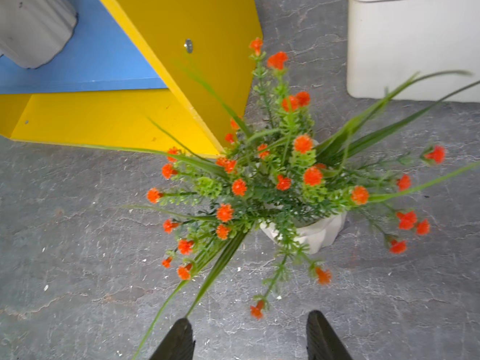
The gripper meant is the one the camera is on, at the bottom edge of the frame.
Q1. What lateral and vertical jog brings the TCP onto the line toward the blue board at pixel column 100, row 62 (mm)? Leave out the unit. Count right and up as positive.
A1. (-147, 92)

Q2. What's the approach distance from the fingertips to the blue board at pixel column 100, row 62 (mm)? Leave out the unit.
A2. 213

